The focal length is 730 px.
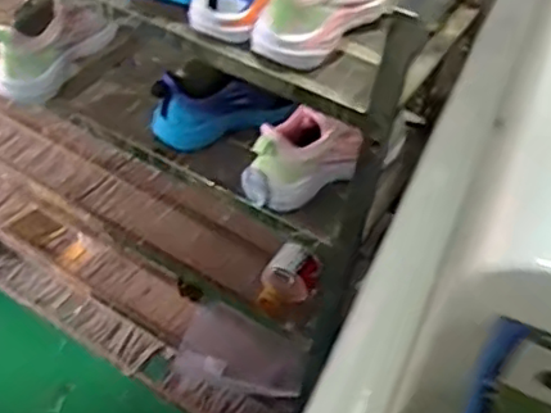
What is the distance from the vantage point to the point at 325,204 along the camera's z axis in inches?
37.70

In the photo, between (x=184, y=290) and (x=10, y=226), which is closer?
(x=184, y=290)

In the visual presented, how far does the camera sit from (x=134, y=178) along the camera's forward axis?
121.2 cm

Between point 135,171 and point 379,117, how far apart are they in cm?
59.6

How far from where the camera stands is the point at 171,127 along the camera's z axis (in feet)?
3.086

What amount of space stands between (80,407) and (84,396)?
2.2 cm

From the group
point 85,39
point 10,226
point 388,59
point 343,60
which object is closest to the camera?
point 388,59

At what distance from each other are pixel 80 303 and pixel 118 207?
388 millimetres

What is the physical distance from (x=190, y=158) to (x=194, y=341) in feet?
1.454

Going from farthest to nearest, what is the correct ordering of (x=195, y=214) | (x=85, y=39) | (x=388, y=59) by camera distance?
(x=195, y=214), (x=85, y=39), (x=388, y=59)

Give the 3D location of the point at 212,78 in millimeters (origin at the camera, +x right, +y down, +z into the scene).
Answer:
(-81, -163, 917)

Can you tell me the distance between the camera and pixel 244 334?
128.3cm

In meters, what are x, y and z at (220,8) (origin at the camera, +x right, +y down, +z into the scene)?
(-0.060, -0.214, 0.772)

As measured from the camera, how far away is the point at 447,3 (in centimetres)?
88.8

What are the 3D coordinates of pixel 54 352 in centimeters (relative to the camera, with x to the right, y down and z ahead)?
(-46.1, 30.3, 151.6)

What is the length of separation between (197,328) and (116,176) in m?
0.299

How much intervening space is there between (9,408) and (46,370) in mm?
105

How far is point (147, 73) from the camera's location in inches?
42.72

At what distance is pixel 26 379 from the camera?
59.55 inches

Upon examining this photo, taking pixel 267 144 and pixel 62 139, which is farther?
pixel 62 139

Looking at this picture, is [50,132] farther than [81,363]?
No

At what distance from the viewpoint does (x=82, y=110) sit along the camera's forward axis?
1.048 meters

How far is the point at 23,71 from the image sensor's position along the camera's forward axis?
3.220ft
